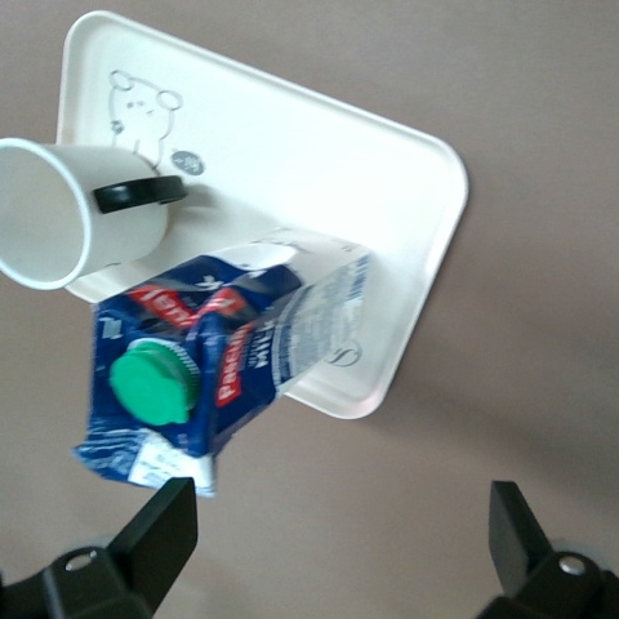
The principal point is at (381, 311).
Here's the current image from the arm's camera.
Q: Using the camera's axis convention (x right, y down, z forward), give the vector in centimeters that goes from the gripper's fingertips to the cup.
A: -23.5, -13.5, 21.3
